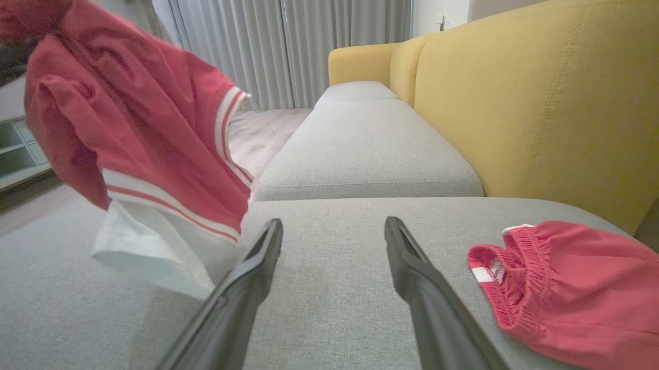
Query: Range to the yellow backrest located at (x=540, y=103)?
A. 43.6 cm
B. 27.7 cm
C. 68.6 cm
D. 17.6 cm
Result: A.
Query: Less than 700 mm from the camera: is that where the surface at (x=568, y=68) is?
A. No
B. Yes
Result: B.
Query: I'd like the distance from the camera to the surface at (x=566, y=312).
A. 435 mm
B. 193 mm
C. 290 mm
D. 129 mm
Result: B.
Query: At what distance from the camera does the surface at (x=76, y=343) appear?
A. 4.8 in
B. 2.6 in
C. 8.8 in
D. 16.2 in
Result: C.
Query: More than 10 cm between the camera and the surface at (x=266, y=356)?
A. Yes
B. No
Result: A.
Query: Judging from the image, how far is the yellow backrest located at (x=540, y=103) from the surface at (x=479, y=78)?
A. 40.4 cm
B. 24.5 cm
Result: B.
